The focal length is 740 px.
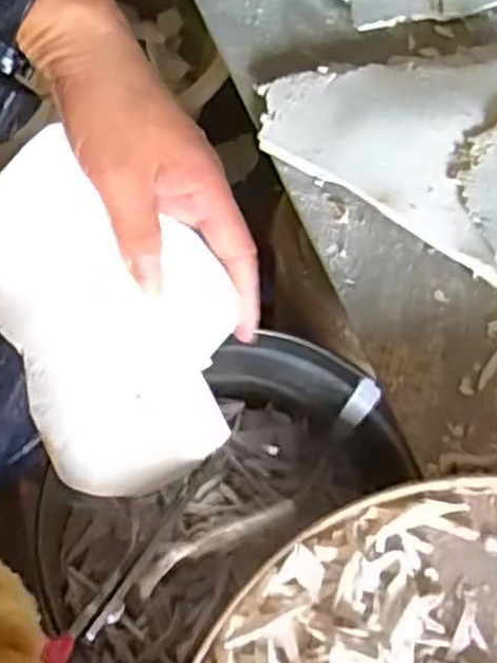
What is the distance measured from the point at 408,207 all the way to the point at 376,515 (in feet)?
0.565

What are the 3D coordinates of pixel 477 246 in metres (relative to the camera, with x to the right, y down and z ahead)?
(0.129, -0.050, 0.425)

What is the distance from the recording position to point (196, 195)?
0.314 metres

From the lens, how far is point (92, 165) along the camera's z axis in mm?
298

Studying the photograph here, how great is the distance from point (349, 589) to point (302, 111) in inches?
10.84

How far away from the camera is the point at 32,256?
1.082 feet

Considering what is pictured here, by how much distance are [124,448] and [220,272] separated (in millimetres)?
86

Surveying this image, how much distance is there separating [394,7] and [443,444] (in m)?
0.312

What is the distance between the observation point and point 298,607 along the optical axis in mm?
367

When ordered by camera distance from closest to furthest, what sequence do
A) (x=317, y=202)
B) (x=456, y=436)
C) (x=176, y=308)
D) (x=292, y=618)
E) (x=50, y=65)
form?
(x=50, y=65) → (x=176, y=308) → (x=292, y=618) → (x=456, y=436) → (x=317, y=202)

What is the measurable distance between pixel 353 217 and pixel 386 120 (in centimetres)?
6.7

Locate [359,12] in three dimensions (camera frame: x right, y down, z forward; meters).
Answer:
(0.080, -0.231, 0.510)

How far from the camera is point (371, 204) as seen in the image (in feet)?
1.468

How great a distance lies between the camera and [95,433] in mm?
316

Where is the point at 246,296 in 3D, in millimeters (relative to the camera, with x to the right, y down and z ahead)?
(-1, -17, 337)

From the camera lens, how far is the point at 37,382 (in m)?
0.320

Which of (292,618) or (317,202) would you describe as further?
(317,202)

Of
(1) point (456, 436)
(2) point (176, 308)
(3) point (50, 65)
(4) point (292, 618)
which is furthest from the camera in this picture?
(1) point (456, 436)

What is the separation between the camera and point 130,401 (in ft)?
1.058

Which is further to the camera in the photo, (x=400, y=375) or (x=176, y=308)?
(x=400, y=375)

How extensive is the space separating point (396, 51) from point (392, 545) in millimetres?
323

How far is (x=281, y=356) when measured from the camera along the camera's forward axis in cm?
64.8

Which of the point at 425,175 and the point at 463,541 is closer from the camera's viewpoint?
the point at 463,541
